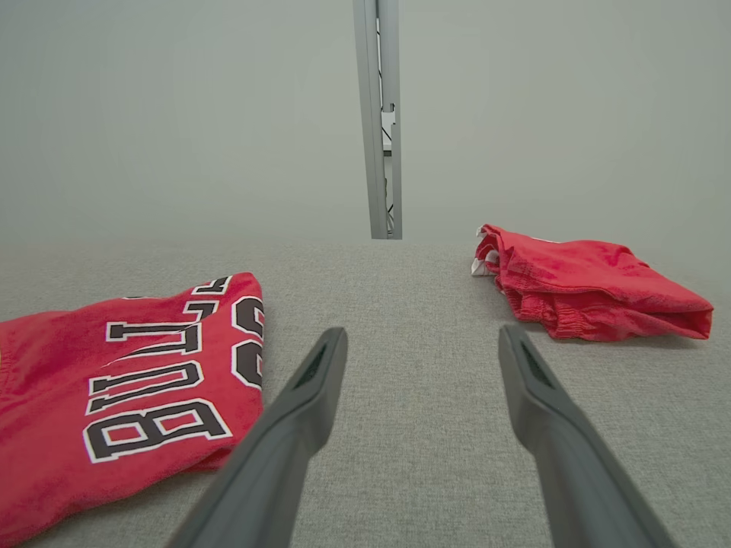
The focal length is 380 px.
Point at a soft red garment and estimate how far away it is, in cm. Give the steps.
Position in the image: (578, 286)
Opposite edges: (496, 277), (712, 309)
Apparent size = sqrt((712 - 496)^2 + (309 - 277)^2) = 218 px
Physical size: about 16.5 cm
Distance = focal length * physical size / apparent size = 380 * 16.5 / 218 = 28.8 cm
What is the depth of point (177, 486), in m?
0.195
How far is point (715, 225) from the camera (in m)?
0.774
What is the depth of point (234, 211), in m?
0.796
